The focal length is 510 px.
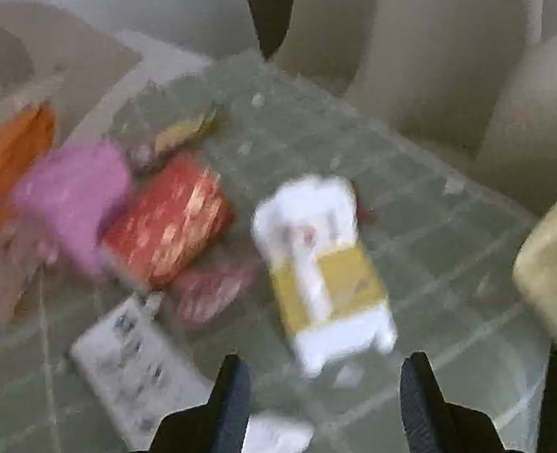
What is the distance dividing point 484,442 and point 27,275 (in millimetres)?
413

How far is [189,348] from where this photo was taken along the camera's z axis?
0.311 m

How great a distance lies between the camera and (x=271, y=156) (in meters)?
0.471

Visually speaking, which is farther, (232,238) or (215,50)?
(215,50)

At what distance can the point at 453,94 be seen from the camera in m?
0.945

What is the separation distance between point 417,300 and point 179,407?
150 millimetres

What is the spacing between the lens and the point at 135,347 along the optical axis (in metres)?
0.284

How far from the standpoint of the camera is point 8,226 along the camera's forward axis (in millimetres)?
352

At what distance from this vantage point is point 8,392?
1.039 ft

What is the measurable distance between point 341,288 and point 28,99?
2.036 feet

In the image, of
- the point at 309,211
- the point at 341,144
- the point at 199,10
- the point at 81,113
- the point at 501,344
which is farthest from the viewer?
the point at 199,10

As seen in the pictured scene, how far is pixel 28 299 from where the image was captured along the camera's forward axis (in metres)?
0.394

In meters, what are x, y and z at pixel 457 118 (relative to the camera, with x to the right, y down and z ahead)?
(0.353, -0.218, 0.961)

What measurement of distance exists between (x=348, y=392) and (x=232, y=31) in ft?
7.355

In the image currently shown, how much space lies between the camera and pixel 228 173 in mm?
465

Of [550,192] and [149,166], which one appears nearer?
[550,192]

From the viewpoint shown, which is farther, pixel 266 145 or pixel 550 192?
pixel 266 145

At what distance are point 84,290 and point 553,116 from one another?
1.304 ft

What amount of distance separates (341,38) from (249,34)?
1.107 m

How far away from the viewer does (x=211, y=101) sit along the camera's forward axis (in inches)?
24.41

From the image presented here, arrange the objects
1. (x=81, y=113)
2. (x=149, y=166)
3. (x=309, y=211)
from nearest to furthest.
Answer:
(x=309, y=211) < (x=149, y=166) < (x=81, y=113)

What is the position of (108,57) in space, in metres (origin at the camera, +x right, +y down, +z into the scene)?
(-0.280, -0.274, 0.776)

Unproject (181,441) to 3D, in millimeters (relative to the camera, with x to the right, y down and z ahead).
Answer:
(-18, 39, 87)
